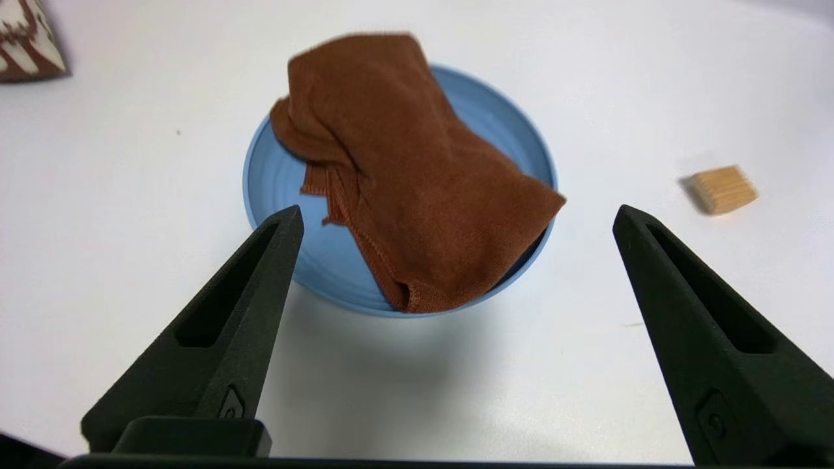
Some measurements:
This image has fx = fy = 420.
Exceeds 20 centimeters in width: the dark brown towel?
No
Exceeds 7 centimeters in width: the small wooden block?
No
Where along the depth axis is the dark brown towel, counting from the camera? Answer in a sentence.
The camera is 23.1 centimeters from the dark brown towel.
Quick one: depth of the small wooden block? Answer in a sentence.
It's about 29.7 centimeters away.
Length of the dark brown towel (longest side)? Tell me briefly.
17.8 centimeters or so.
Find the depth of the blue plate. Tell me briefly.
Around 25.8 centimeters.
